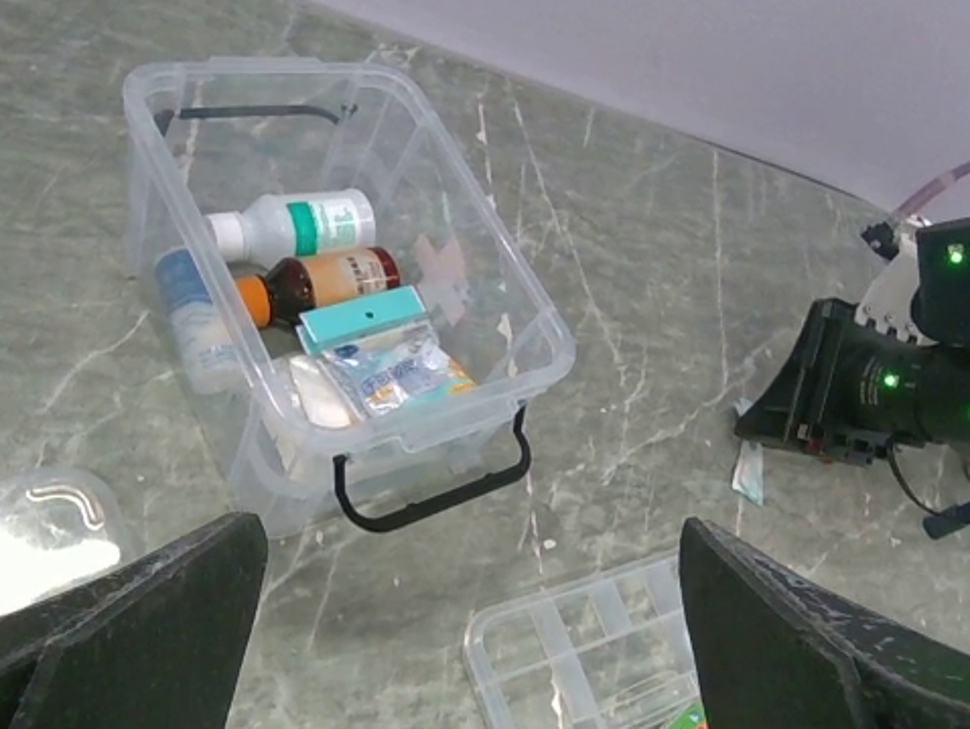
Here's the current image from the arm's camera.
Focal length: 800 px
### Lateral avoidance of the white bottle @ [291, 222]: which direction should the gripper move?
right

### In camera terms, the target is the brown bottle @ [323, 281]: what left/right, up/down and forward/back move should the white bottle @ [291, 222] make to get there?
right by 2.2 centimetres, down by 3.7 centimetres, back by 1.2 centimetres

